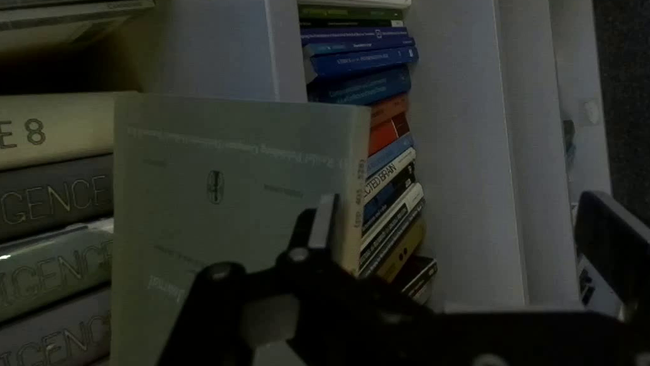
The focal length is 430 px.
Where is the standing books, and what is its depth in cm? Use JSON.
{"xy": [46, 202], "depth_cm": 25.5}
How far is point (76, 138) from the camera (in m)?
0.273
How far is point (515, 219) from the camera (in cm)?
55.9
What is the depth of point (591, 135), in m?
1.164
